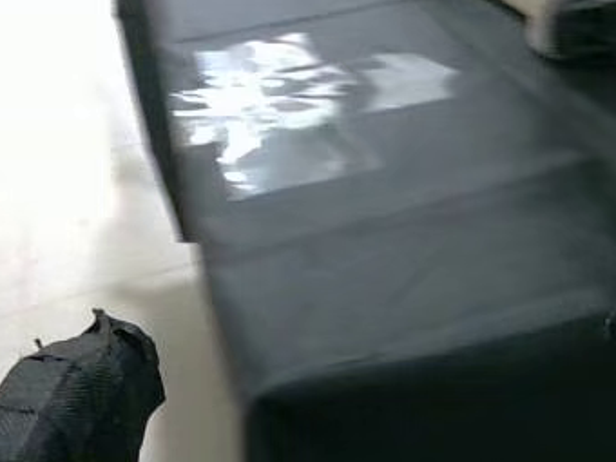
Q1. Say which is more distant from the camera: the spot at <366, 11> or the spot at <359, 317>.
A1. the spot at <366, 11>

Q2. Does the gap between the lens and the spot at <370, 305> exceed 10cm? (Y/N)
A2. Y

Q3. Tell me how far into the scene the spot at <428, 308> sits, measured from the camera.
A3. approx. 21.0cm

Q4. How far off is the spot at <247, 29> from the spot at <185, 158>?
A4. approx. 13.1cm

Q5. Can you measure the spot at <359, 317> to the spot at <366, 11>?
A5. approx. 25.0cm

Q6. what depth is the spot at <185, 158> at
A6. approx. 30.8cm

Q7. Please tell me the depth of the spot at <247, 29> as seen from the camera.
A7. approx. 41.0cm

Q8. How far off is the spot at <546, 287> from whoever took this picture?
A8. approx. 21.2cm

